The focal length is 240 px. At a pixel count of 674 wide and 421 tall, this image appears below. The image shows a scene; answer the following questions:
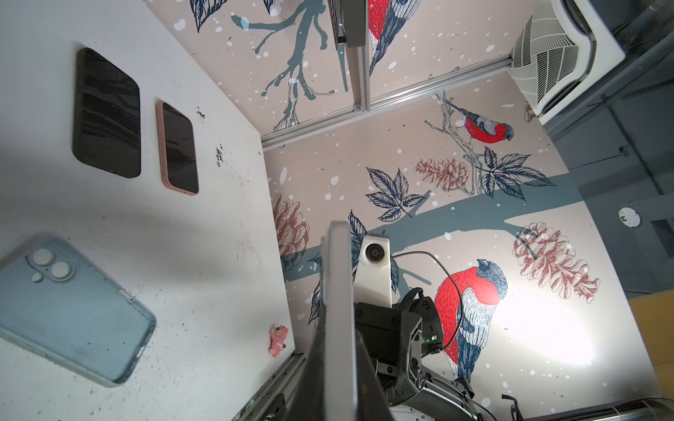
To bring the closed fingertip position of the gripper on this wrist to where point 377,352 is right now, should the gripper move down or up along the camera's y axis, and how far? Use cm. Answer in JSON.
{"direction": "down", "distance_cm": 9.1}

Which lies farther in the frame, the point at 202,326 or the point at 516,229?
the point at 516,229

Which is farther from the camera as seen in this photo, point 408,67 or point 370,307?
point 408,67

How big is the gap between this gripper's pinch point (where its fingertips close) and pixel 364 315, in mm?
179

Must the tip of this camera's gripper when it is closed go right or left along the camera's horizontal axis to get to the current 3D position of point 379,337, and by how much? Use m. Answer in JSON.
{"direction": "right", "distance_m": 0.047}

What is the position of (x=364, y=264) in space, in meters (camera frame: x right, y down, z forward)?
(0.034, 0.064, 0.276)

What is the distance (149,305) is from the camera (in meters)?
0.305

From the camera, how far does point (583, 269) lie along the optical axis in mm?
668

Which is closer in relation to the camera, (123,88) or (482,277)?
(123,88)

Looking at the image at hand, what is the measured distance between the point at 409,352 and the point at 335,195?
0.664 m

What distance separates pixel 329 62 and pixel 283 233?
0.543 m

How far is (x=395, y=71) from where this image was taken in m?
0.785

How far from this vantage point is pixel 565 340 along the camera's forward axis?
64.7 cm

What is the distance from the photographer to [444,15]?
64.7 cm

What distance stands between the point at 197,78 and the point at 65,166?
0.385 metres

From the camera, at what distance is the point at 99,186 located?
282mm

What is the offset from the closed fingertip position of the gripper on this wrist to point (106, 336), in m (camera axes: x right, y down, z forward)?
(-0.241, 0.079, 0.156)

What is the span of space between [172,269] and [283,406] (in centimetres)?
40.3

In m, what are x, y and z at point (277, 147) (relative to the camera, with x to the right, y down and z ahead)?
(-0.229, -0.216, 0.940)

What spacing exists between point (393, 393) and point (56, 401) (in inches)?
12.28

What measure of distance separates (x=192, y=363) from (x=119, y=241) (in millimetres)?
192

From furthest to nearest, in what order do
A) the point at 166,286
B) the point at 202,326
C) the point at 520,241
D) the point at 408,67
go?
the point at 408,67, the point at 520,241, the point at 202,326, the point at 166,286

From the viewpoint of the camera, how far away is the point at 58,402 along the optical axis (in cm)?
20.4

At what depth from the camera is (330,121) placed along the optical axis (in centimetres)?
90.1

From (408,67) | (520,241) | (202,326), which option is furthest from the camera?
(408,67)

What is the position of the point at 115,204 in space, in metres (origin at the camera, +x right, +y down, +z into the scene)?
(-0.274, -0.001, 0.295)

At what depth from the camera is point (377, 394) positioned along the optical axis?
6.3cm
